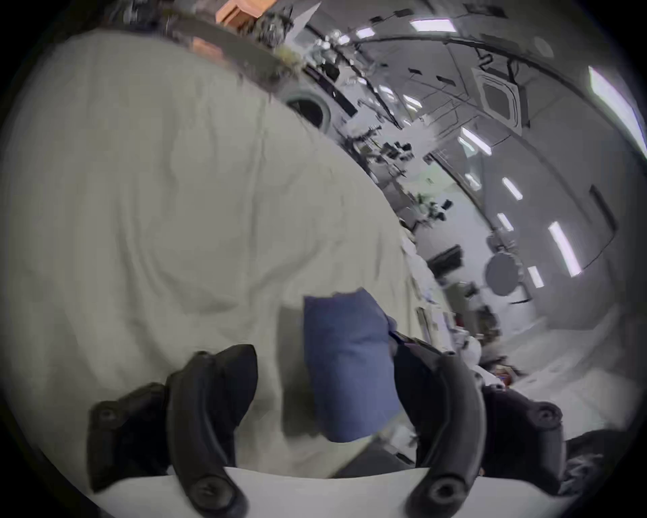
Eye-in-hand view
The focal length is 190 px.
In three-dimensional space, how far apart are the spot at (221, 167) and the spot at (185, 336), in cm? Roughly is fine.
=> 19cm
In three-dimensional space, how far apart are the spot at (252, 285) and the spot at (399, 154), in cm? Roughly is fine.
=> 477cm
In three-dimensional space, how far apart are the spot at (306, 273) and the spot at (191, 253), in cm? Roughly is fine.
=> 14cm
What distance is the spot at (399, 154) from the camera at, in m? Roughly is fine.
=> 3.82m
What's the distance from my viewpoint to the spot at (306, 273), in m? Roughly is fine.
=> 0.24m
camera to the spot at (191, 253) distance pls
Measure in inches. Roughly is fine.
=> 5in
